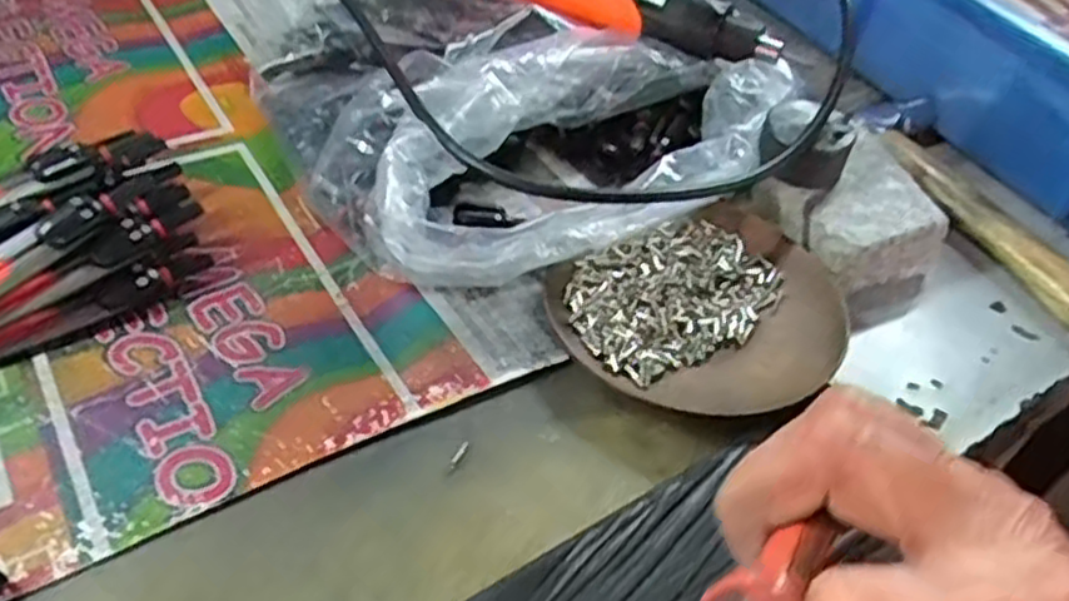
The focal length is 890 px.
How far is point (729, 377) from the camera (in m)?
0.335
